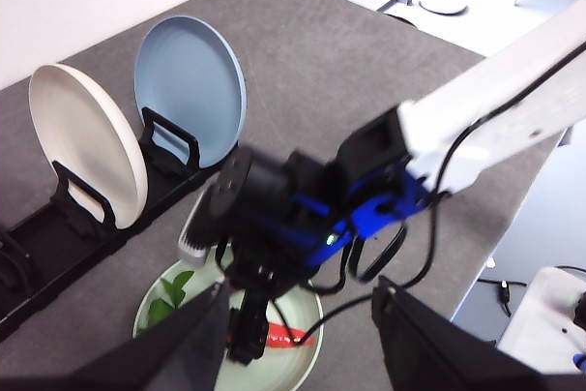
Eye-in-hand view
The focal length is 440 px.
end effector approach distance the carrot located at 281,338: 29.5 centimeters
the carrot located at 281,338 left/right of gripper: left
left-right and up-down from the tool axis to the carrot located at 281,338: 2.5 centimeters left, 23.7 centimeters down
